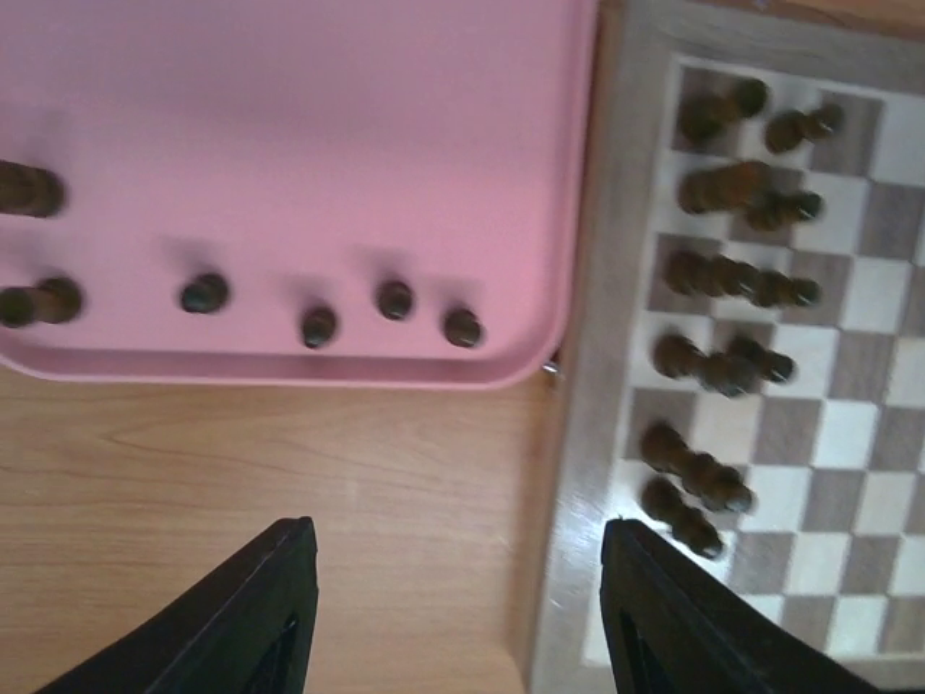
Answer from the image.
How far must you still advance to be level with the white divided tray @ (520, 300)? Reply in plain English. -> I don't see the white divided tray anywhere in the frame.
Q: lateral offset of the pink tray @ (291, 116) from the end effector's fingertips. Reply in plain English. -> Approximately 6.4 centimeters left.
